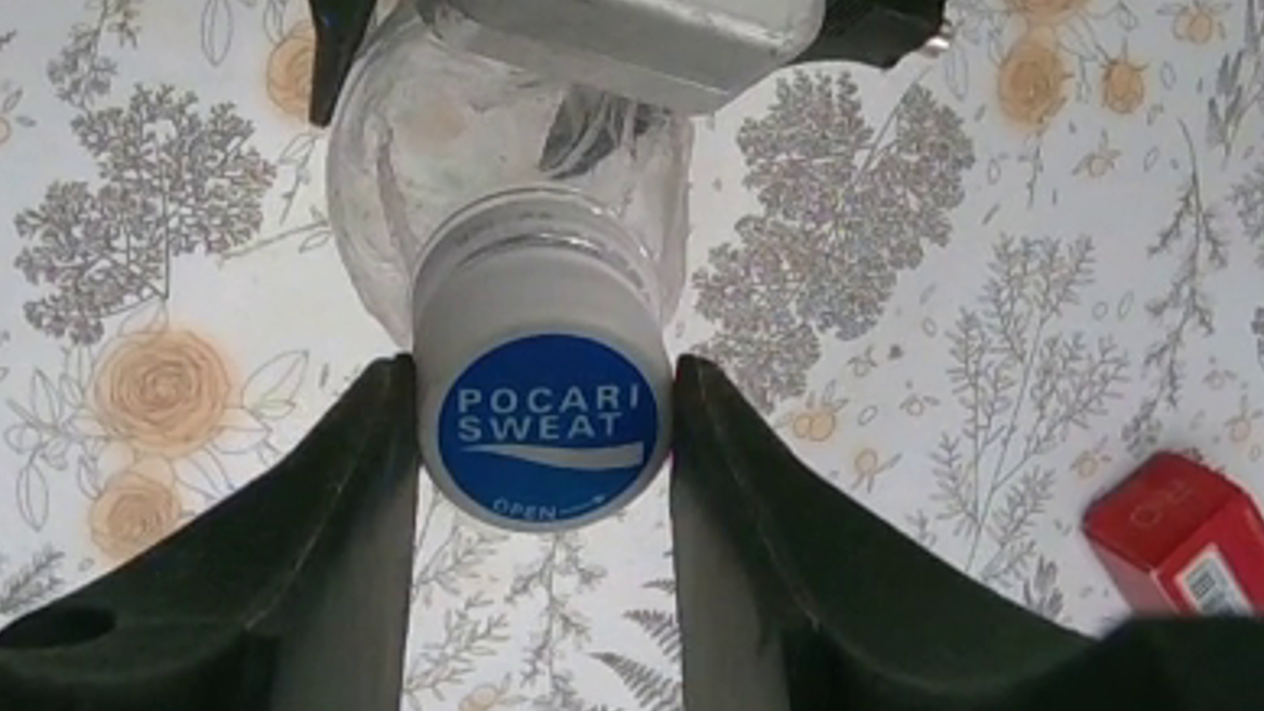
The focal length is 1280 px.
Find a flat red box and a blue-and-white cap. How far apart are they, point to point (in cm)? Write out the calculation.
Flat red box: pixel (1190, 534), depth ≈ 45.7 cm
Blue-and-white cap: pixel (544, 423), depth ≈ 13.7 cm
Offset across the image ≈ 24.6 cm
Depth offset = 45.7 - 13.7 = 32.0 cm
Total distance = sqrt(offset across the image^2 + depth offset^2) = sqrt(24.6^2 + 32.0^2) = 40.4 cm
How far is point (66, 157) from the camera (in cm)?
36.6
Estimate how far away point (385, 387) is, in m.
0.13
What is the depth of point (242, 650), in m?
0.07
